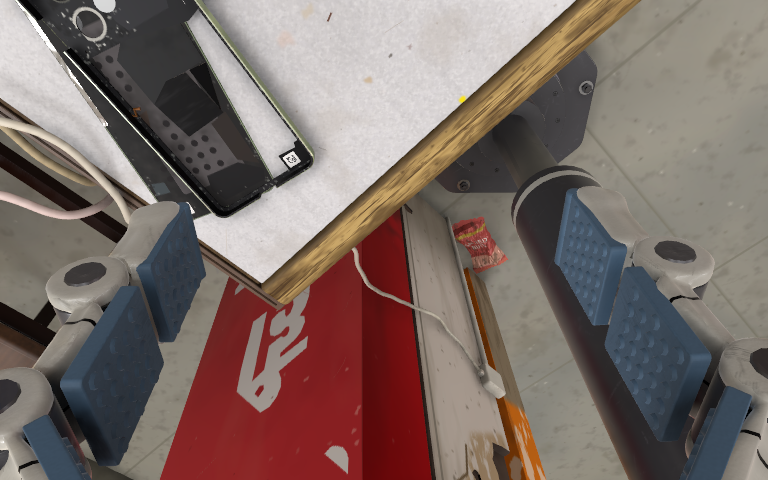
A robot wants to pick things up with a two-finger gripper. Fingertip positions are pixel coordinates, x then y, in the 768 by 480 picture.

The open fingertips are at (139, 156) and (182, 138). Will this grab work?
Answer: Yes

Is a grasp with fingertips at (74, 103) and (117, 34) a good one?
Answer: No

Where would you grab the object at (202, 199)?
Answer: [[144, 161], [171, 127]]

